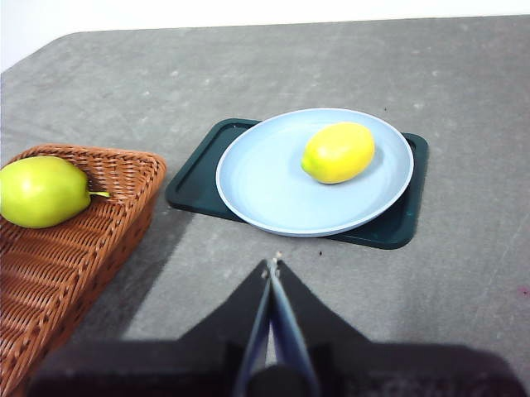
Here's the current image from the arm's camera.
Estimate how far from the lens the plate located at (266, 193) is.
391 mm.
Jaw opening for the lemon located at (339, 152)?
69 mm.
Please compare the flat black tray located at (192, 178) and the basket located at (50, 272) and say which is nearer to the camera.
The basket.
distance from camera to the green apple located at (42, 190)?
358 mm.
